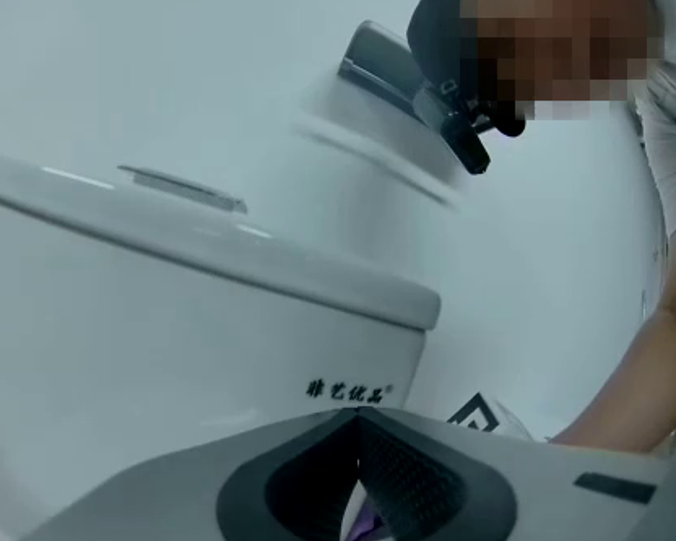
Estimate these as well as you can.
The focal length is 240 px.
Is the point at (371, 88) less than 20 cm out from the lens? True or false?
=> false
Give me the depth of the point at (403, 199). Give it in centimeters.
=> 38.5
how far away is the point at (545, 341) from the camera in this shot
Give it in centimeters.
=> 50.7
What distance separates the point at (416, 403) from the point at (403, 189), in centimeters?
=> 38.7
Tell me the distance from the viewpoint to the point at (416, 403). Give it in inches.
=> 16.0
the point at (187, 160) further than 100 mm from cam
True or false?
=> true
